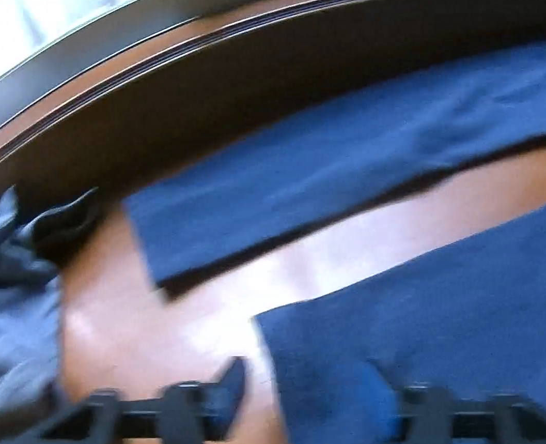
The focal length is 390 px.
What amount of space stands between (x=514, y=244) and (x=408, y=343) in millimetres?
92

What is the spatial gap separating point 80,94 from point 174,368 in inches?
10.08

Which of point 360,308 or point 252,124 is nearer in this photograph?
point 360,308

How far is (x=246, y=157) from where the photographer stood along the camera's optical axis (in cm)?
31.9

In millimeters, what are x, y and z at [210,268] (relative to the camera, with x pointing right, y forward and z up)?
(-41, 249, -30)

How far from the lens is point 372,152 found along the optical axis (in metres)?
0.28

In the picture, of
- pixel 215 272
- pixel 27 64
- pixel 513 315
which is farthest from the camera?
pixel 27 64

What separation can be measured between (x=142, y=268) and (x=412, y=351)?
0.19 metres

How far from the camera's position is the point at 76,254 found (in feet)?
0.98

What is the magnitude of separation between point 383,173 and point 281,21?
16.6cm

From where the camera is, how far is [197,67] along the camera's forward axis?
307mm

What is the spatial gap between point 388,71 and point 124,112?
26.0cm

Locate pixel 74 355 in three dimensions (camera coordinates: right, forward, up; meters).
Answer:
(-0.139, 0.227, -0.087)

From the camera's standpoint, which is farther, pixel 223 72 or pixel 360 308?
pixel 223 72

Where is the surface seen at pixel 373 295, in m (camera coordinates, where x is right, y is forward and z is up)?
(0.054, 0.200, -0.039)

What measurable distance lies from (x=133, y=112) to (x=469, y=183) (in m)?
0.28

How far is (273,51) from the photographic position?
1.051 ft

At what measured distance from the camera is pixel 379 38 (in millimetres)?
340

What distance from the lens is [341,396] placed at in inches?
6.45

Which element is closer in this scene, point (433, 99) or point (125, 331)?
point (125, 331)

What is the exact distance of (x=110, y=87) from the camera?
29.6 centimetres

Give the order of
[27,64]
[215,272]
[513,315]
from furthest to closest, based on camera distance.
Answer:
[27,64], [215,272], [513,315]

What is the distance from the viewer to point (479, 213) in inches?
8.77
